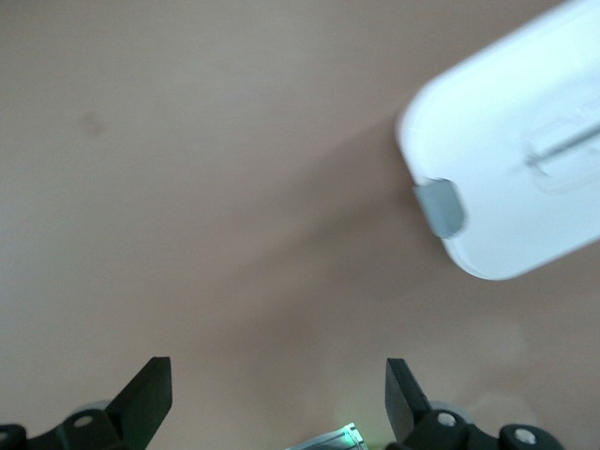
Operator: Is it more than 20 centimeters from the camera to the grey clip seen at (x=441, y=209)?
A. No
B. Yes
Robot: B
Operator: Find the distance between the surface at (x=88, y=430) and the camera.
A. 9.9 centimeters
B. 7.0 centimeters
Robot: A
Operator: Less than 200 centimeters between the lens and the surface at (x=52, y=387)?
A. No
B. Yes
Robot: B
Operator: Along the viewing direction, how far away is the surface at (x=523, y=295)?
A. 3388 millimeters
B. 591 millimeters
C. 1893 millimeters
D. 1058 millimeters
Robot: B
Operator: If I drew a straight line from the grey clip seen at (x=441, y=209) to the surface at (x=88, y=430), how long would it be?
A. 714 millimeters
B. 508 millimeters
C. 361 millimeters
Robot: C
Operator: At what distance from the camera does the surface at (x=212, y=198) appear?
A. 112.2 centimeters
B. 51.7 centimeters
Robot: B
